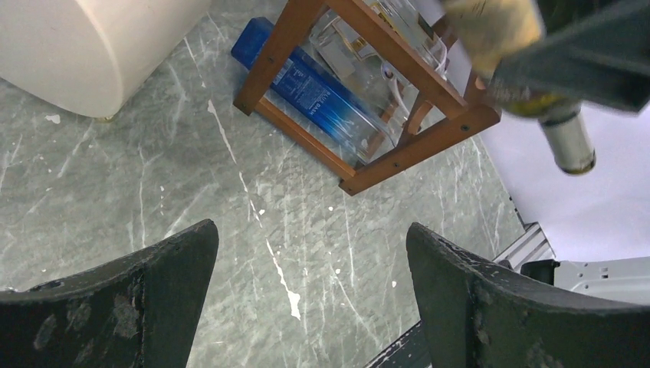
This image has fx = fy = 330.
To lose sight of the rack located at 472,115 as quickly as possible by panning, which way should the camera go, right or left?
=> left
Suppose the arm on whichever side of the frame is closer handles the rack located at 472,115. Is that the right-side arm?
=> yes
